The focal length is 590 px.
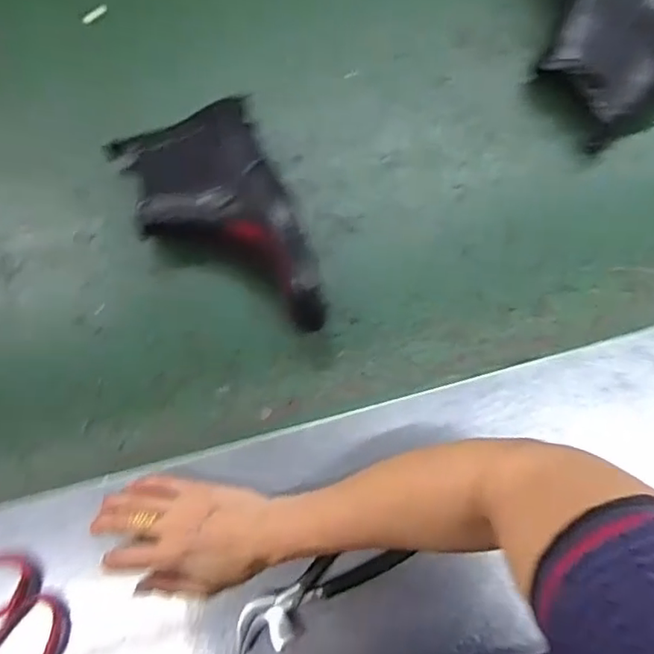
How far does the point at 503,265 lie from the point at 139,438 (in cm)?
39.0

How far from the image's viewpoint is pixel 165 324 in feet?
1.941

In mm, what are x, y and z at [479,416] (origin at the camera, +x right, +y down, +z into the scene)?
(133, 79, 508)

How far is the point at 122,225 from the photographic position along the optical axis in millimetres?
619

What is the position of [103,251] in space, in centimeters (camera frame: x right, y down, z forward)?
(-22.8, -7.5, 61.2)

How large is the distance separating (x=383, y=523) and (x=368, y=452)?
121 mm

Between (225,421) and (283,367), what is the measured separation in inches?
2.91

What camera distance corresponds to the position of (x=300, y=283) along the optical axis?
0.521 metres

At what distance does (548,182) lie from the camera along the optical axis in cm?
61.0

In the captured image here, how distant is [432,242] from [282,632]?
1.257 feet

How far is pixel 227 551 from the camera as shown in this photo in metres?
0.460

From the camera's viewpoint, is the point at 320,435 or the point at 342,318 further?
the point at 342,318

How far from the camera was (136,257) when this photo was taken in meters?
0.611

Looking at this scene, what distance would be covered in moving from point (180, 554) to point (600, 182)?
21.09 inches

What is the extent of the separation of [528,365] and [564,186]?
0.209 metres

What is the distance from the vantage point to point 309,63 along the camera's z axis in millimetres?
907

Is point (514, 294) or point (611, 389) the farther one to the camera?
point (514, 294)

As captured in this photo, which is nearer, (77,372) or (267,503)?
(267,503)

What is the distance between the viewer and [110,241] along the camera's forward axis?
0.614 m

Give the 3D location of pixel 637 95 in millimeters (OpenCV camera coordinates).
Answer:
(313, -230, 596)

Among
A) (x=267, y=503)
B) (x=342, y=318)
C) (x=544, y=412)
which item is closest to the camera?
(x=267, y=503)

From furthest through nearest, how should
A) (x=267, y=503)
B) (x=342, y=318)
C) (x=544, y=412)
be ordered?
1. (x=342, y=318)
2. (x=544, y=412)
3. (x=267, y=503)

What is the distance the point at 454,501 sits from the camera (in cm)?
35.2
